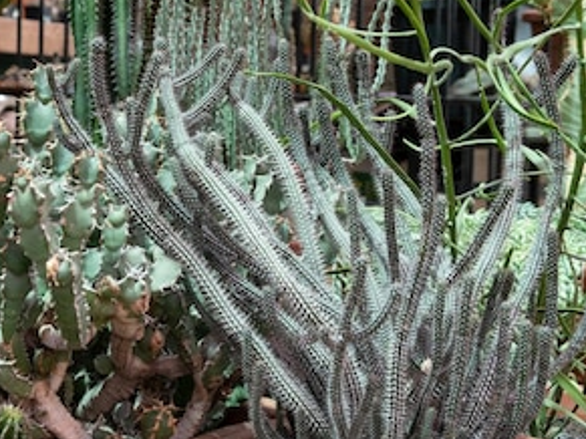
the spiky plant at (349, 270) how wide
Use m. ~0.62 metres.
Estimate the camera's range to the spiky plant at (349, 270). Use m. ~2.20 metres.
